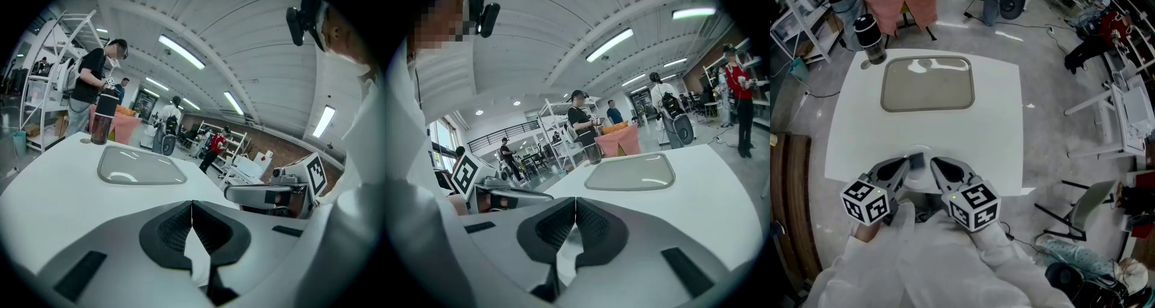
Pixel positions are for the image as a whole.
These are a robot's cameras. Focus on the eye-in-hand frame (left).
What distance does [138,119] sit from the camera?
1.014m

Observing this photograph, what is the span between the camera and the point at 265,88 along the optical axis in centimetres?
166.9

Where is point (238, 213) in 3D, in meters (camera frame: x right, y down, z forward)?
(0.040, 0.052, 0.066)

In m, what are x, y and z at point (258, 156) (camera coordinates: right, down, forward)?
(2.289, 0.086, 2.715)

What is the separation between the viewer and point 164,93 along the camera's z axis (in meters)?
4.561

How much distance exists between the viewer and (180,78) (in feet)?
9.706

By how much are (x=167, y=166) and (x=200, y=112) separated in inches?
219.46

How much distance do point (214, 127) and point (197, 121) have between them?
1454mm

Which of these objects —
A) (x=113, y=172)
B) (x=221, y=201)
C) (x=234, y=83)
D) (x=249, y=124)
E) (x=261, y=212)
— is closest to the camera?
(x=261, y=212)

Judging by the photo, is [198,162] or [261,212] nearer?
[261,212]

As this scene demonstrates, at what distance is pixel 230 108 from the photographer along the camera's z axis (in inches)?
150.78

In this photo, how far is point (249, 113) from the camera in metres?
3.243

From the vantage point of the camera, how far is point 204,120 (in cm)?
538.0

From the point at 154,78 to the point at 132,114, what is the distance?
186.88 inches

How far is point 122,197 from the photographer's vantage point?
19.3 centimetres

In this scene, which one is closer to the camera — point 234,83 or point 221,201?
point 221,201

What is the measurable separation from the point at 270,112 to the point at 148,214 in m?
3.890
